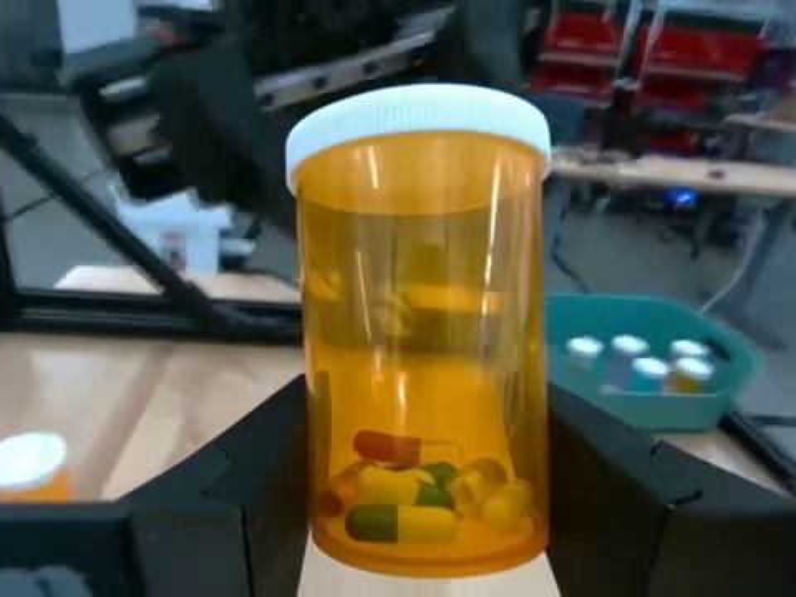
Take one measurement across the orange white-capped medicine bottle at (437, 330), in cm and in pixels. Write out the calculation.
True size ≈ 3.9 cm
Edge pixels: (304, 330), (543, 330)
Size in pixels = 543 - 304 = 239 px
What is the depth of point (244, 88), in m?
0.163
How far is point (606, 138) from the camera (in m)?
2.726
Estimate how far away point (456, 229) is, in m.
0.079
